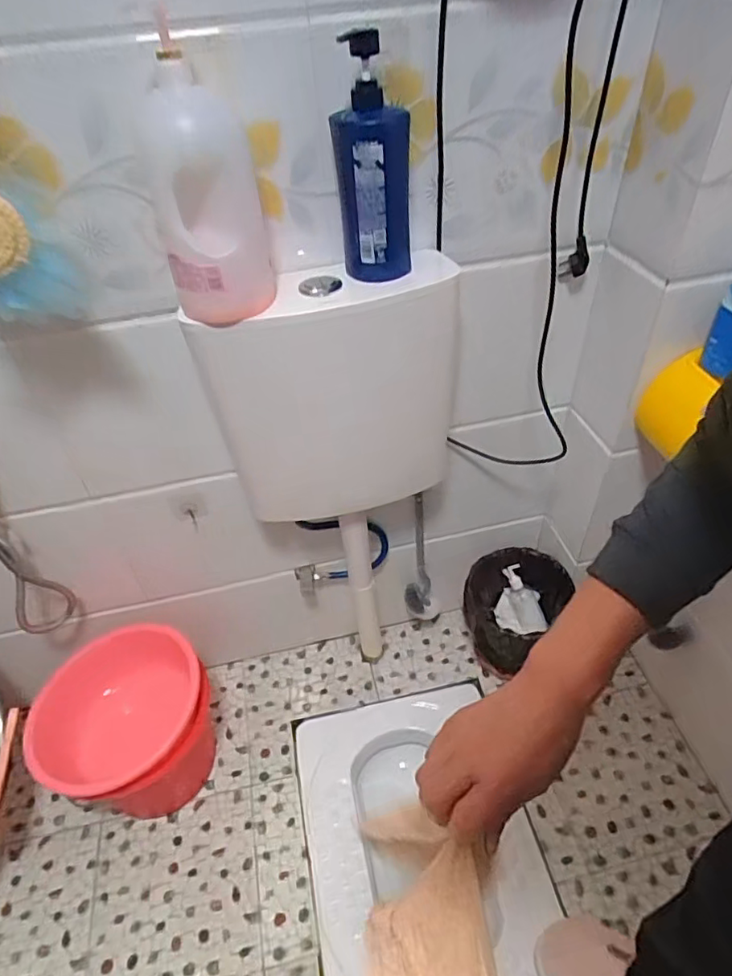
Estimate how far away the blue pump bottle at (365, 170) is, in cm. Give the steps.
Edge pixels: (370, 28), (370, 283)
Physical size ~ 30.9 cm
Size in pixels = 283 - 28 = 255 px
Focal length ~ 570 px
Distance from the camera = focal length * physical size / size in pixels = 570 * 30.9 / 255 = 69.1 cm
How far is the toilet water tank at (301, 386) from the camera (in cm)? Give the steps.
Edge pixels: (179, 324), (459, 324)
Physical size ~ 43.1 cm
Size in pixels = 459 - 179 = 280 px
Distance from the camera = focal length * physical size / size in pixels = 570 * 43.1 / 280 = 87.7 cm
